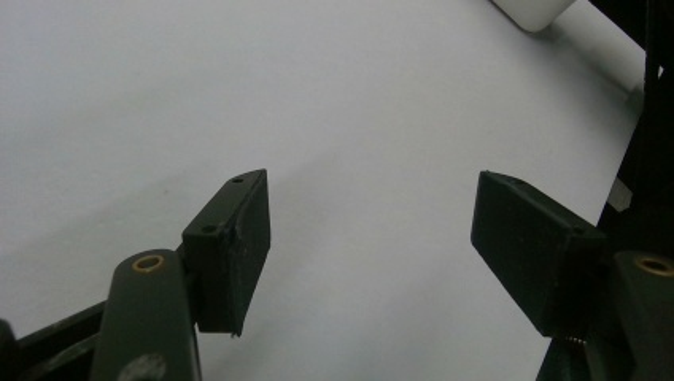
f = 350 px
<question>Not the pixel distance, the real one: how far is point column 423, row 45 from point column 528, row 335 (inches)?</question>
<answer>Around 8.5 in.</answer>
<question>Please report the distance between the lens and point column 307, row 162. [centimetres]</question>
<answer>Around 18.3 cm.</answer>
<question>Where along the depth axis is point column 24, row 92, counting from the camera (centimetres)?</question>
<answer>Around 14.7 cm.</answer>
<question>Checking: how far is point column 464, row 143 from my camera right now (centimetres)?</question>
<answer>Around 23.6 cm.</answer>
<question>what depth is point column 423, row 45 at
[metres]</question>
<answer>Around 0.272 m.</answer>
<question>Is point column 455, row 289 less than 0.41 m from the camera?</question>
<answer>Yes.</answer>
